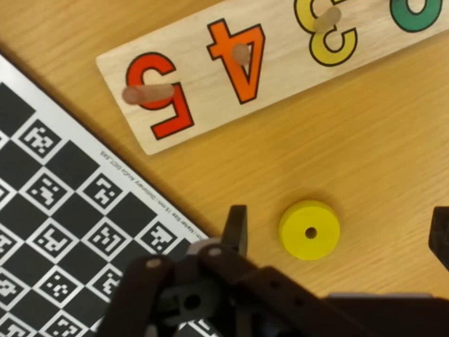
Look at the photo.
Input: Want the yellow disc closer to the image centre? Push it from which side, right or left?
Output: right
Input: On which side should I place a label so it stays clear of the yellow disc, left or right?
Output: left
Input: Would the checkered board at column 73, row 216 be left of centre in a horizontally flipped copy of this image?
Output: no
